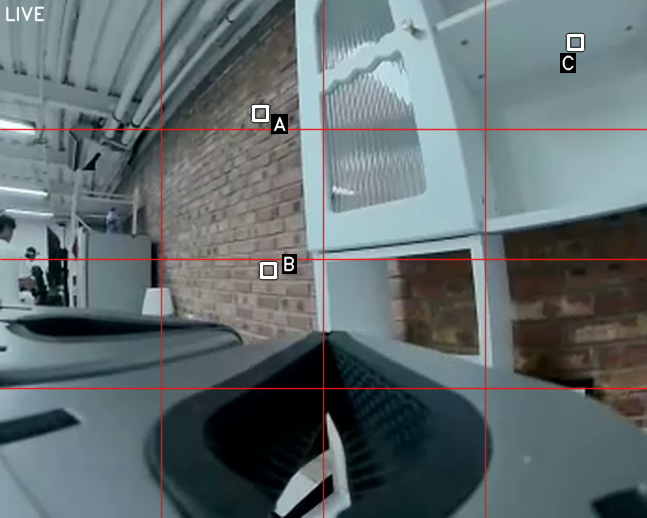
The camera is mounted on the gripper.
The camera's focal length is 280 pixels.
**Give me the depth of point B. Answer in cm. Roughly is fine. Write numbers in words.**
one hundred fourteen centimetres

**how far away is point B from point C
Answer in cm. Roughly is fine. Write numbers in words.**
one hundred sixteen centimetres

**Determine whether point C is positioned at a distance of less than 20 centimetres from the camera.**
nope

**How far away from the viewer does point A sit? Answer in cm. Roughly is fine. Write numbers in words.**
one hundred fifteen centimetres

